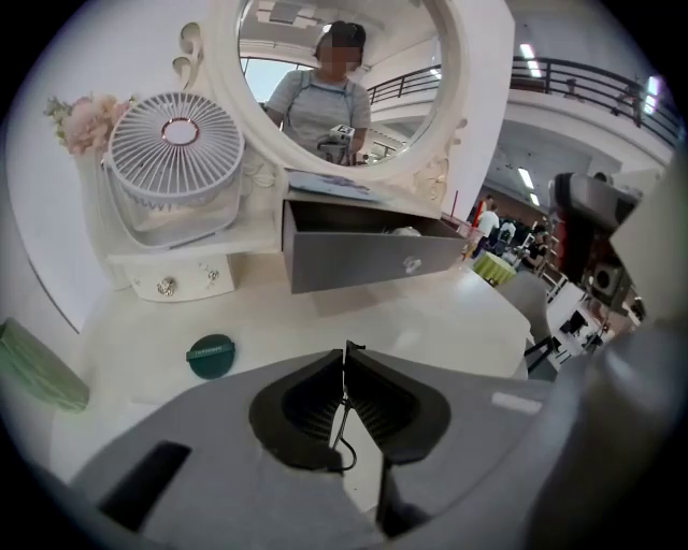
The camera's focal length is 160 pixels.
### depth of the round dark green compact at [212, 356]
a. 5 in b. 10 in
a

### What depth would a depth sensor at the camera report for the open grey drawer box at [366, 261]?
a. 9 in b. 3 in c. 6 in
c

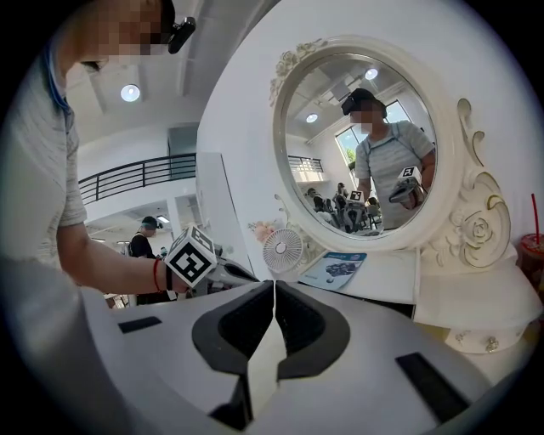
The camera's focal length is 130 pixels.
### depth of the surface at [297, 246]
a. 33 in b. 16 in c. 7 in
b

### What depth would a depth sensor at the camera report for the surface at [219, 138]?
a. 32 in b. 48 in c. 21 in d. 14 in
b

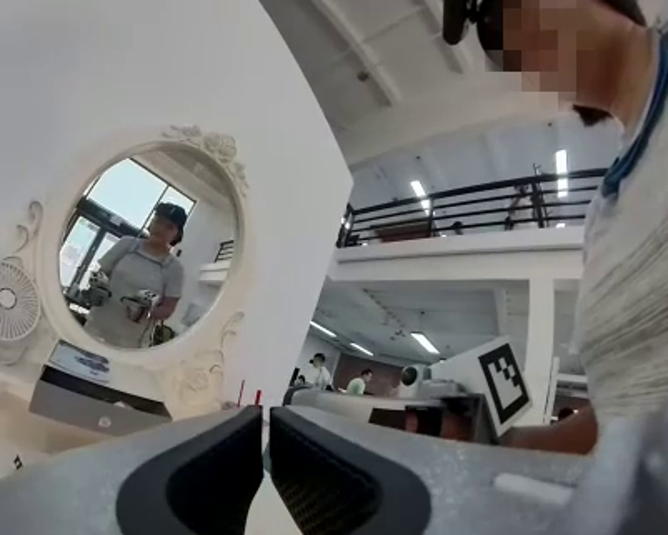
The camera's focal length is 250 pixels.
### depth of the surface at [422, 255]
a. 169 in b. 108 in
b

### What depth would a depth sensor at the camera report for the surface at [415, 232]?
a. 134 in b. 64 in
a

